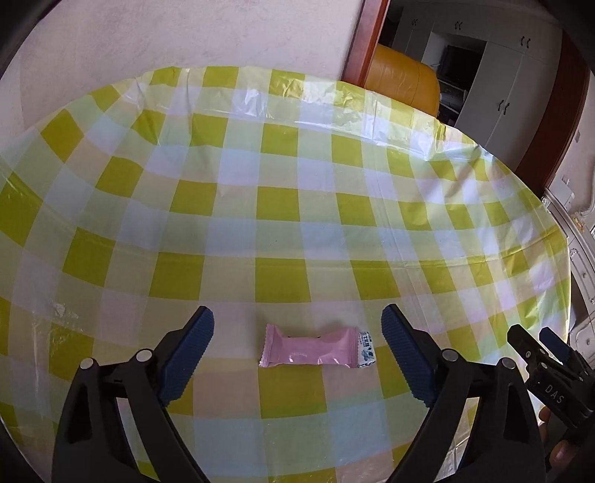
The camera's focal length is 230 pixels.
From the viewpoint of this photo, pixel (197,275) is 8.8 in away.
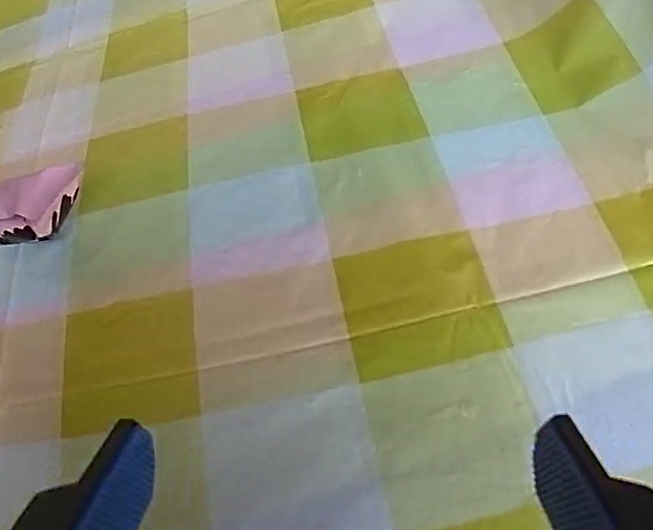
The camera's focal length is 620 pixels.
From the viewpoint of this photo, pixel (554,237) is 9.4 in away.
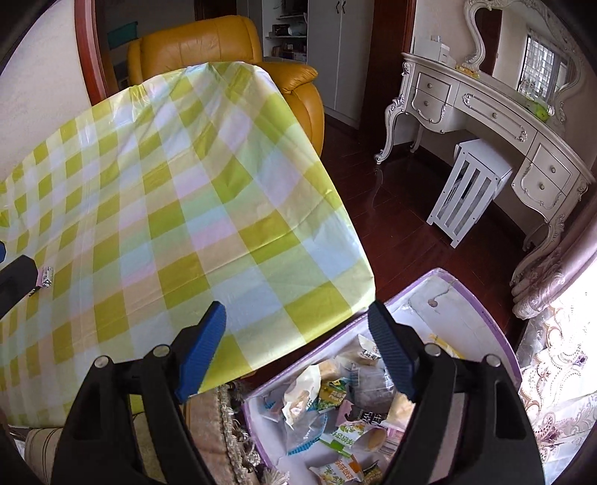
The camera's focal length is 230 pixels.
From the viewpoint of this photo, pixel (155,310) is 8.3 in away.
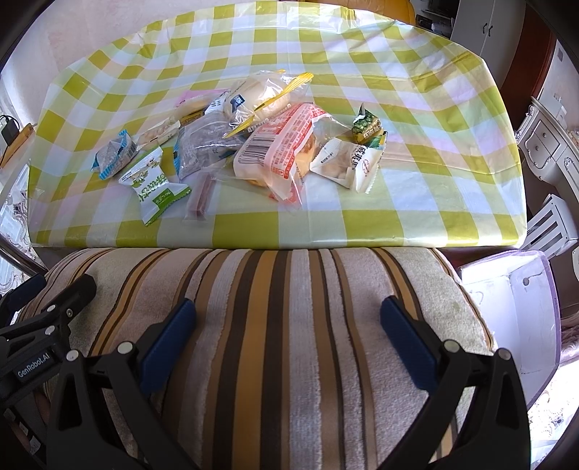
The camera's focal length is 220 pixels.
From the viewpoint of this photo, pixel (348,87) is 12.9 in away.
